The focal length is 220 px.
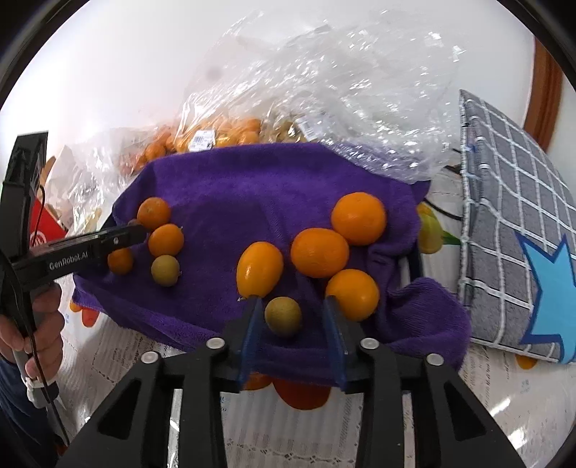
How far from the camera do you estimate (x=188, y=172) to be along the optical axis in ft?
0.852

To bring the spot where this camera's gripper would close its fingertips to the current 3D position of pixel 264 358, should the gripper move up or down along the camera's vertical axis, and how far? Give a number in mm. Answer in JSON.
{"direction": "down", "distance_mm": 24}

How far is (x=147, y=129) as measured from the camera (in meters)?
0.328

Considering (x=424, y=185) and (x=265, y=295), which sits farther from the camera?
(x=424, y=185)

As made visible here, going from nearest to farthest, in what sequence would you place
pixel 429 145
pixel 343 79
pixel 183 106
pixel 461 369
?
pixel 461 369 < pixel 429 145 < pixel 343 79 < pixel 183 106

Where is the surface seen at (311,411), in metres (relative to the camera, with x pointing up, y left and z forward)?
(-0.105, -0.011, 0.111)

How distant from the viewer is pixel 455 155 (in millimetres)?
231

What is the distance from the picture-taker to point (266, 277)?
144 mm

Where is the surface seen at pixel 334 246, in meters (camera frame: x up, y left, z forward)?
(-0.001, -0.027, 0.142)

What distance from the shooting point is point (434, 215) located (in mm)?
190

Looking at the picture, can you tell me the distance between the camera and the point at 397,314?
120mm

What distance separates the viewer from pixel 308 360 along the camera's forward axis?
0.102 m

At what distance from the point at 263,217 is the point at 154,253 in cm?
10.9

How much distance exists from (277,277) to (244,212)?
0.305 ft

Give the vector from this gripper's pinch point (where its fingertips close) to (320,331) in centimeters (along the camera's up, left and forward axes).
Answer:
(-2.0, -1.7, 0.8)

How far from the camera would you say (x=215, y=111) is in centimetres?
29.8

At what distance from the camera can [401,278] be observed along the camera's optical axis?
0.464ft

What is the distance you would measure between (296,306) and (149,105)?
1.725 feet

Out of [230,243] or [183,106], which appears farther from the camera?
[183,106]

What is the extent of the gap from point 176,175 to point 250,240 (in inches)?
6.61

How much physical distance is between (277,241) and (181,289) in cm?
9.3

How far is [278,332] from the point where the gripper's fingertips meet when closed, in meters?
0.021

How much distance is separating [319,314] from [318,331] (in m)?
0.012

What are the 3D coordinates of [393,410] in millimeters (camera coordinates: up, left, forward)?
(-45, -27, 43)

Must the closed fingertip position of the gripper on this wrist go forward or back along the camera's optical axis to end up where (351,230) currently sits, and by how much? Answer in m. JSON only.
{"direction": "forward", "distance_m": 0.029}

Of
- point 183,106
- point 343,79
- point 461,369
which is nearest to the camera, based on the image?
point 461,369

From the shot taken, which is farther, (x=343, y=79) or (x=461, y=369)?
(x=343, y=79)
